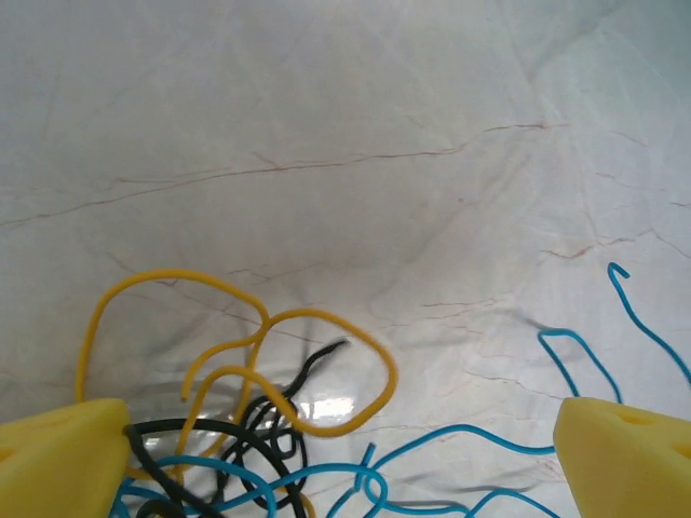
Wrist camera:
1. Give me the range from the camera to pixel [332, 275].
12.2 cm
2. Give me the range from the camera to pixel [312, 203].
11.6 cm
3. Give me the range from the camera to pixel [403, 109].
12.3 cm
